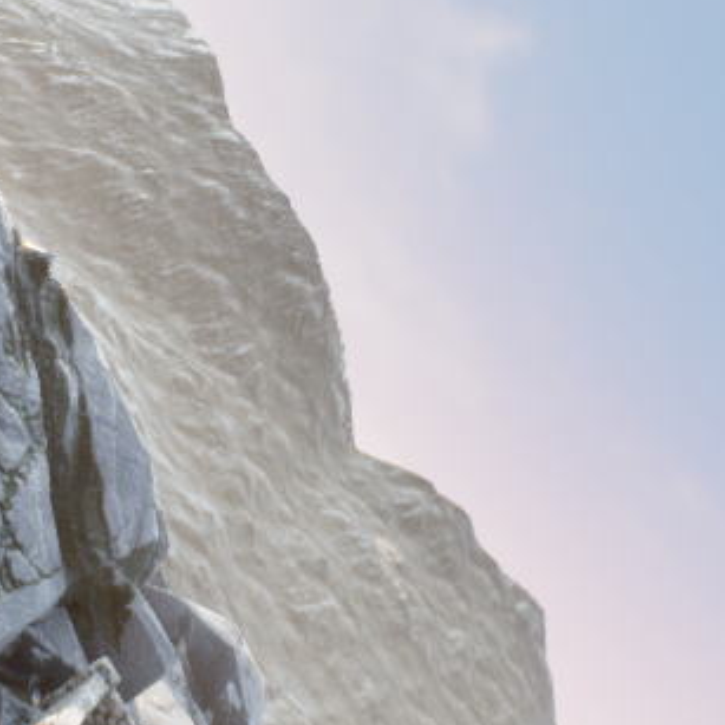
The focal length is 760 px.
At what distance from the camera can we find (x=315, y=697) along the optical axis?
197 feet

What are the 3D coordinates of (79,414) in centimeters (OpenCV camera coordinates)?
(-793, 143, 1994)

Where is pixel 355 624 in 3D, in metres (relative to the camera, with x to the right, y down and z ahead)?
(-1.69, 25.32, 77.59)

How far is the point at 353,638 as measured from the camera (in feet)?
246

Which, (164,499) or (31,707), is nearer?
(31,707)

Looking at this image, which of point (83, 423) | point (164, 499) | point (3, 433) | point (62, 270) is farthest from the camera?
point (62, 270)

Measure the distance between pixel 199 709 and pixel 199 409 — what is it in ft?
159

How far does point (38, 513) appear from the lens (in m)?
16.9

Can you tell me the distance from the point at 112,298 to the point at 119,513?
58.9 m

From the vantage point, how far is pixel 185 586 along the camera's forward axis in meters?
45.6

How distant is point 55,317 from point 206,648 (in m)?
13.9

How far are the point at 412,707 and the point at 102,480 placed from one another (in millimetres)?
67856

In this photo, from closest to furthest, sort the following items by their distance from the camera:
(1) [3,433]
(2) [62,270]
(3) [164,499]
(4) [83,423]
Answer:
(1) [3,433] < (4) [83,423] < (3) [164,499] < (2) [62,270]

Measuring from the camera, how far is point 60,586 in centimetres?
1709

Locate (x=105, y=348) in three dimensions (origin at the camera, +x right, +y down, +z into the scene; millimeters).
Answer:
(-19991, -1115, 55310)

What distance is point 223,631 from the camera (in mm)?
28182

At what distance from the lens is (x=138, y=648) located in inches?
800

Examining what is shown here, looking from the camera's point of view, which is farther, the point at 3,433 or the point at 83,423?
the point at 83,423

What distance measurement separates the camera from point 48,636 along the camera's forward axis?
18060 millimetres

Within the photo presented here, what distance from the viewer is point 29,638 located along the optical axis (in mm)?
17518

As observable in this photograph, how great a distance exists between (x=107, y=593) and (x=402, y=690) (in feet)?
218

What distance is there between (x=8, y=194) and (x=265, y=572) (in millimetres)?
44258

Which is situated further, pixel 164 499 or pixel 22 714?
pixel 164 499
